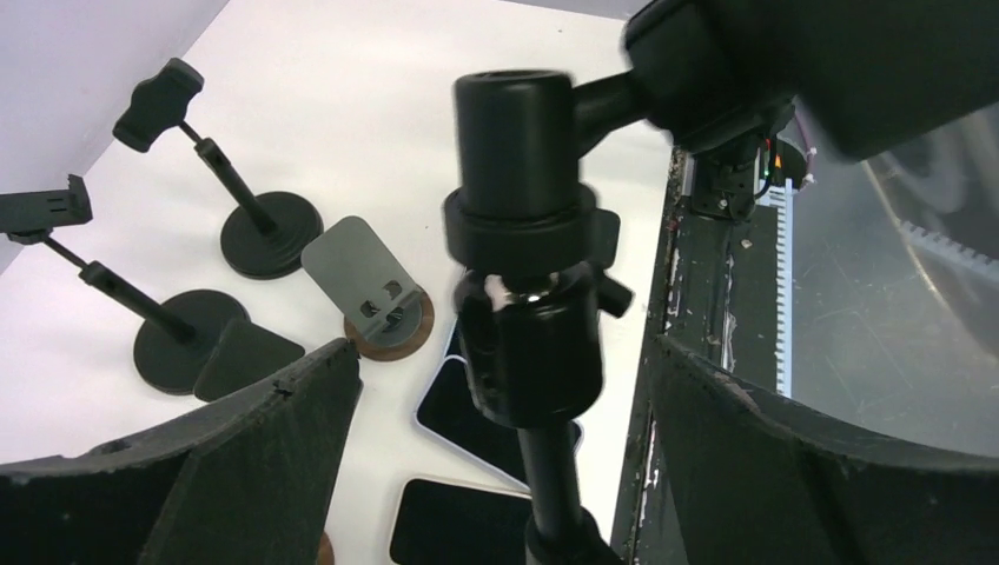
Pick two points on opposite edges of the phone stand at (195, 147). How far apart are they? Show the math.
True size ≈ 22.2 cm
Edges: (139, 84), (299, 265)
Apparent size = √((299 - 139)² + (265 - 84)²) = 242 px
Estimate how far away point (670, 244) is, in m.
0.577
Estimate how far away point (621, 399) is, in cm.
49.4
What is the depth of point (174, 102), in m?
0.401
